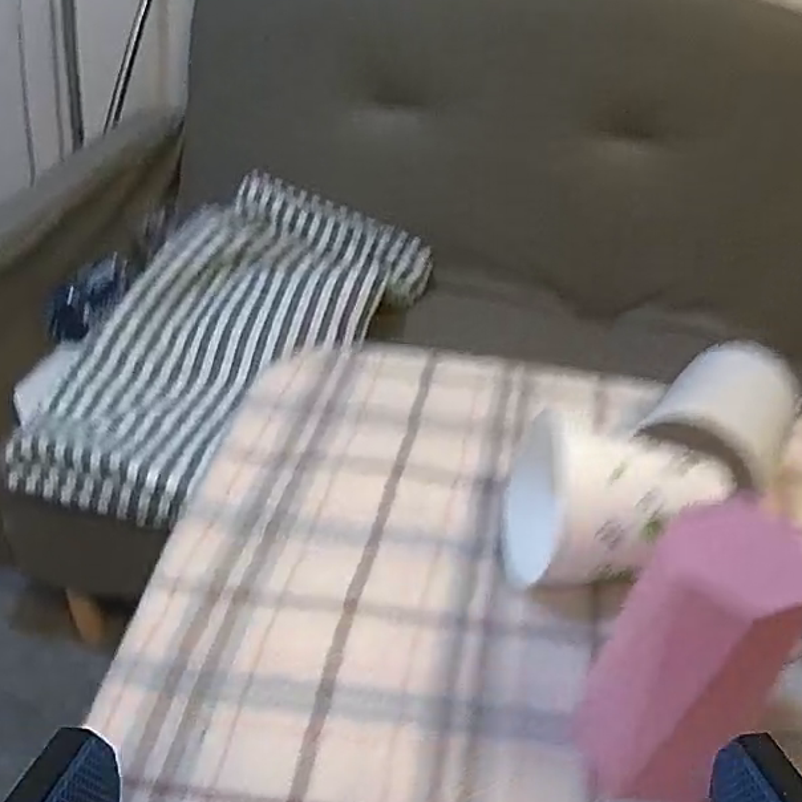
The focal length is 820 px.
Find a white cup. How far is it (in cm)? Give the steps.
Pixel: (586, 510)
Edges: (593, 581), (635, 437)
Apparent span = sqrt((635 - 593)**2 + (581 - 437)**2) = 150 px
True span ~ 6.0 cm
Depth = focal length * true span / apparent span = 820 * 6.0 / 150 = 32.8 cm
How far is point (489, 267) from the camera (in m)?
1.00
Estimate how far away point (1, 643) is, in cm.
91.3
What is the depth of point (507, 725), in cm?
28.7
